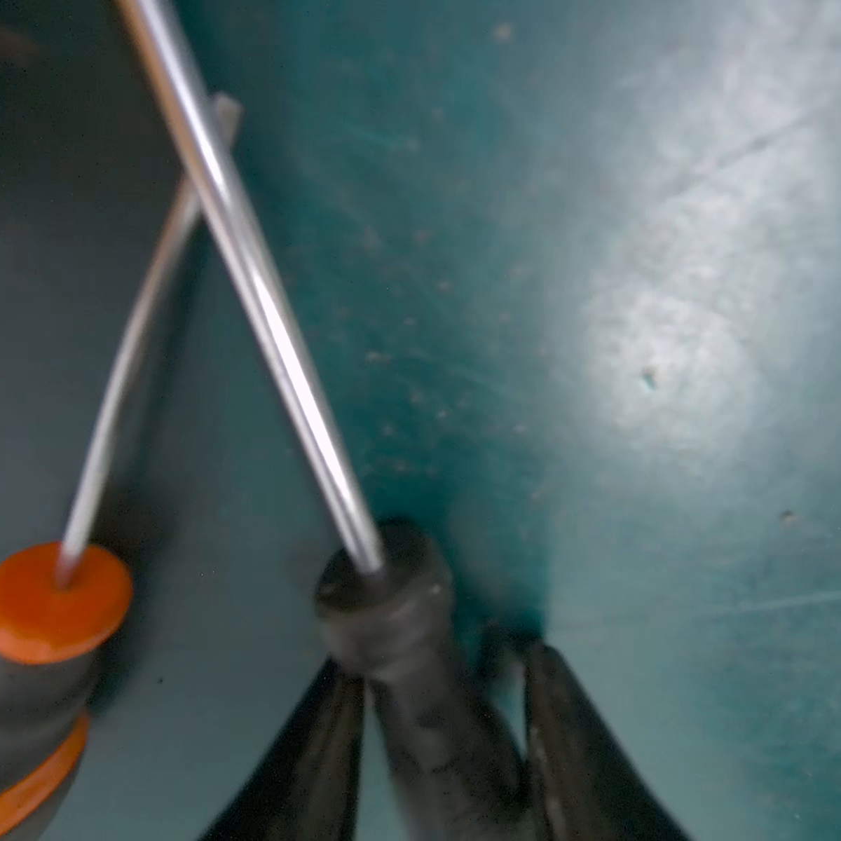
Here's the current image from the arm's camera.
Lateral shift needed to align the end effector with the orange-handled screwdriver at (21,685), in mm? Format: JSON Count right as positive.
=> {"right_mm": -68}
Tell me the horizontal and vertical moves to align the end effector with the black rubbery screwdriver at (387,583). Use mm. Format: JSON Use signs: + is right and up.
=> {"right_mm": -9, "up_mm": 34}
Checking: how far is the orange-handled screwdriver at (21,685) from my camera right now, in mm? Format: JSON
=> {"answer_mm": 74}
